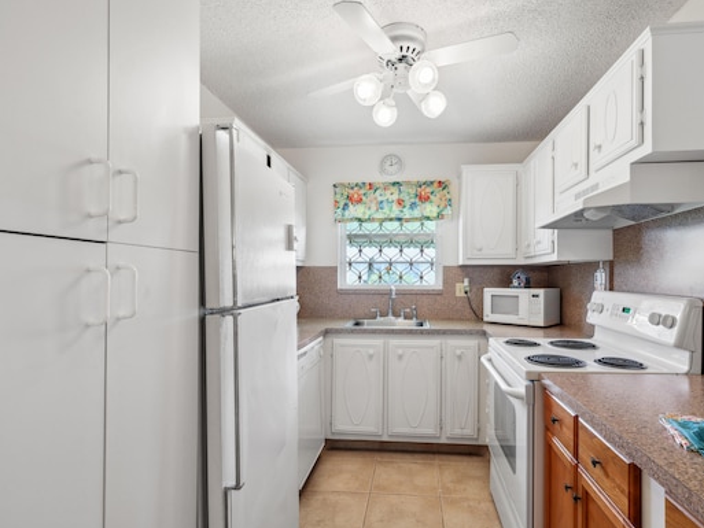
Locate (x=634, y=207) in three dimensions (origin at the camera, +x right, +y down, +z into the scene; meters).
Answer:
(1.15, -0.23, 1.51)

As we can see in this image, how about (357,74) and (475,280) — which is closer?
(357,74)

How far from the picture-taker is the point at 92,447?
0.78 meters

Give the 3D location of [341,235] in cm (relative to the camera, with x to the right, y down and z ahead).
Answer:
(-9, -26, 356)

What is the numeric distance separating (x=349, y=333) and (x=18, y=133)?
95.9 inches

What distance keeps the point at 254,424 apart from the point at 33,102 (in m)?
1.08

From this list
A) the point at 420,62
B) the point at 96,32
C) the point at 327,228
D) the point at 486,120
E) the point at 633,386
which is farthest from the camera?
the point at 327,228

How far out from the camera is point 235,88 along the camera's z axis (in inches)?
96.5

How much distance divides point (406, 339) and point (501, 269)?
3.69 ft

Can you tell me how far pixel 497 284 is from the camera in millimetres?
3290

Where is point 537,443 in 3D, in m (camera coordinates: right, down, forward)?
(0.76, 0.73, 1.52)

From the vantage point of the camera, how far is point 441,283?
3.39m

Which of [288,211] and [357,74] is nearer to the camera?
[288,211]

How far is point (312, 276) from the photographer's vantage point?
3557 millimetres

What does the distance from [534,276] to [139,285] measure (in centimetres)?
315

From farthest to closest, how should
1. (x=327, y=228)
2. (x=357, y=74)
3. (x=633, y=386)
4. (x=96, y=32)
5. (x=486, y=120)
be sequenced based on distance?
(x=327, y=228) → (x=486, y=120) → (x=357, y=74) → (x=633, y=386) → (x=96, y=32)

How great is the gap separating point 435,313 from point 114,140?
290cm

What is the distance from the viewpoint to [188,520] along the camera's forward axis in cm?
112

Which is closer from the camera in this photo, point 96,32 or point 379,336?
point 96,32

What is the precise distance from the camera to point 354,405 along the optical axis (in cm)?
288

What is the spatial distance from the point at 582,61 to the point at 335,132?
179 centimetres

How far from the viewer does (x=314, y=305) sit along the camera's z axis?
355 cm

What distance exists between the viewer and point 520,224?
9.70 ft
